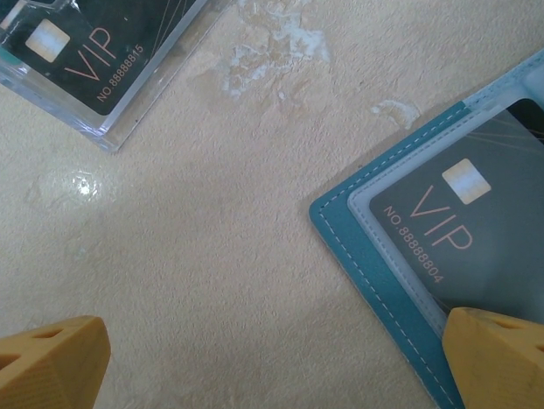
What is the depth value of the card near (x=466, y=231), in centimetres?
Approx. 9.6 centimetres
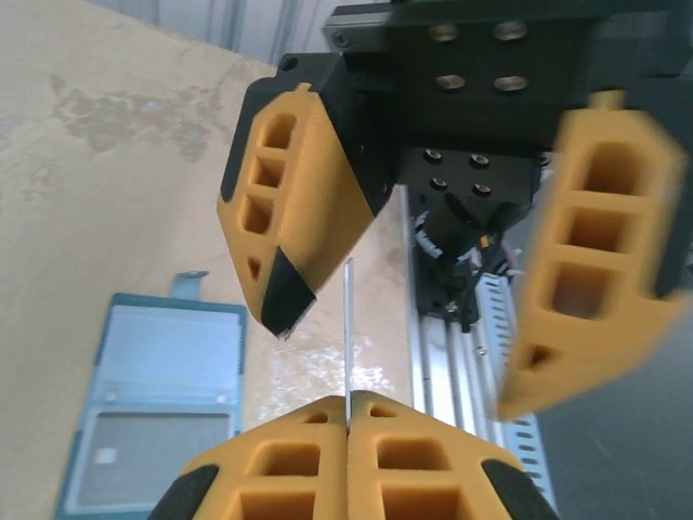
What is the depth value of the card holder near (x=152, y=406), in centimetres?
Approx. 28.8 centimetres
